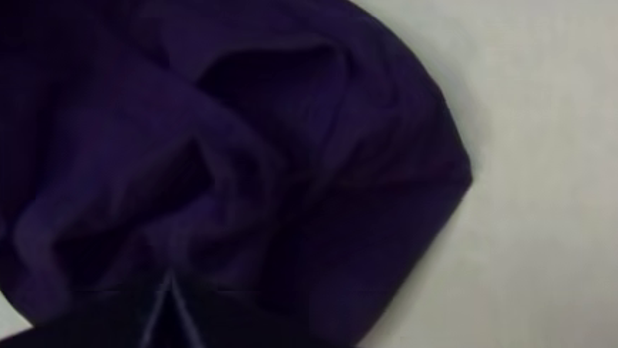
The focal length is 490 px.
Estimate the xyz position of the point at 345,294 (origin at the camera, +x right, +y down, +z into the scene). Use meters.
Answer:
(0.014, 0.043, 0.173)

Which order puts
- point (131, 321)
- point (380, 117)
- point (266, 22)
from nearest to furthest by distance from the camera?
point (131, 321)
point (380, 117)
point (266, 22)

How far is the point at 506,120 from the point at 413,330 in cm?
9.6

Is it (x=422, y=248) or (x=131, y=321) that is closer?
(x=131, y=321)

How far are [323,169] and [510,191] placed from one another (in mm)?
84

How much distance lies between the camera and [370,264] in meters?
0.17

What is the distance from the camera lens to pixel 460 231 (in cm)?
19.9

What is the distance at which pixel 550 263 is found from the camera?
19.0 cm

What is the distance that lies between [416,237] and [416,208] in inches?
0.45

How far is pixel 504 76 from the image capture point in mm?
207

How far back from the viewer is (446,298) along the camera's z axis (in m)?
0.20

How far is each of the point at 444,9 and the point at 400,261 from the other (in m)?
0.12

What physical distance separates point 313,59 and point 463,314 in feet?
0.40

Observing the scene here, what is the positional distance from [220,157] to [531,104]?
139 mm

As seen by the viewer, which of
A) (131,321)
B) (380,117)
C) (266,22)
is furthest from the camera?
(266,22)

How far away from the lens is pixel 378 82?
18.5 cm

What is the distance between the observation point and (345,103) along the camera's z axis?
0.616 ft

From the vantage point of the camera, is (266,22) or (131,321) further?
(266,22)

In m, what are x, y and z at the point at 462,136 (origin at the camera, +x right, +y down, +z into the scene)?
(0.067, -0.015, 0.204)

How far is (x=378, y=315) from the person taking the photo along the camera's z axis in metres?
0.18

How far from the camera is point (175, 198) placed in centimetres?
19.9

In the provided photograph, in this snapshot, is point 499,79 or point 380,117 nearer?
point 380,117

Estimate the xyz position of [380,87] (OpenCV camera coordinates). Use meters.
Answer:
(0.028, -0.032, 0.184)
